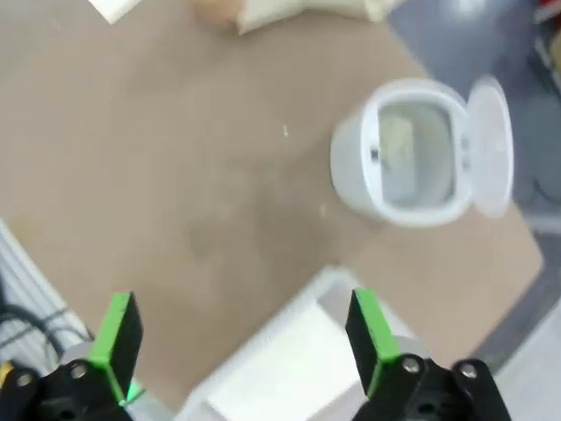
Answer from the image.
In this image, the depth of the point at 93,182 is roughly 45.2 centimetres.
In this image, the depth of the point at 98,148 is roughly 44.9 centimetres.
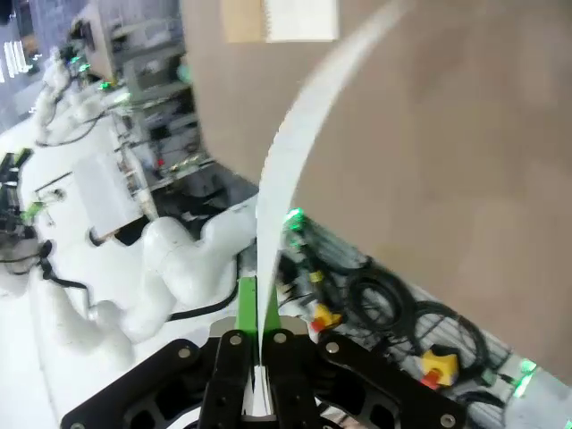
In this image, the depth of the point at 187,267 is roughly 71.0 centimetres.
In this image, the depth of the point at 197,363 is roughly 9.4 centimetres.
